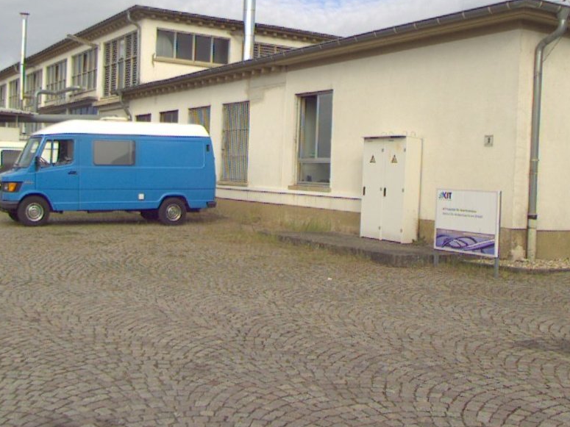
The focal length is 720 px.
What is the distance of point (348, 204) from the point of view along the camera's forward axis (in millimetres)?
16395

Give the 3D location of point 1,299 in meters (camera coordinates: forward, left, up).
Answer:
(7.75, 3.08, -0.90)

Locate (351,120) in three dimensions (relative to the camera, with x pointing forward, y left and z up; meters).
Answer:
(16.19, -1.47, 1.99)

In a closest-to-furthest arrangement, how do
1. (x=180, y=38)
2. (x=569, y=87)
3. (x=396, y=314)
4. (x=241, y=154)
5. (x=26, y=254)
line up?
1. (x=396, y=314)
2. (x=26, y=254)
3. (x=569, y=87)
4. (x=241, y=154)
5. (x=180, y=38)

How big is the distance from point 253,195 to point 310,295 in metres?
11.2

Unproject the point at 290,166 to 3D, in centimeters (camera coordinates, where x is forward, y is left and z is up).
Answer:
(1844, -12, 115)

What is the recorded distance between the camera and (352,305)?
8.04 meters

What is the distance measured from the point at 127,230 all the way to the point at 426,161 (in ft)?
20.0

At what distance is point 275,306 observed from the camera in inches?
312

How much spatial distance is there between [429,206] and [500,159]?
1.94 meters

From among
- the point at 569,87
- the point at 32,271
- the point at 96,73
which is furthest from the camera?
the point at 96,73

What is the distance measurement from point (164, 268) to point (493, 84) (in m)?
6.68

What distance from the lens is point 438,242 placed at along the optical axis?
39.8 feet

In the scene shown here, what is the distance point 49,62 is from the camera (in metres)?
39.6

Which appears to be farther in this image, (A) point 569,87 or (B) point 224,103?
(B) point 224,103

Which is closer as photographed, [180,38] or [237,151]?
[237,151]

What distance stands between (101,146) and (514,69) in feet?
30.6

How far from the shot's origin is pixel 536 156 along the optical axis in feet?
42.5

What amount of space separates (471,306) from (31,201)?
10981 millimetres

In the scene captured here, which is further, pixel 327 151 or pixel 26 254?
pixel 327 151

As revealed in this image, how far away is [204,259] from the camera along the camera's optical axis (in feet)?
37.3

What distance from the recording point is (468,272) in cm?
1099

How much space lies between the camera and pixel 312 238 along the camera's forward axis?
13956 mm
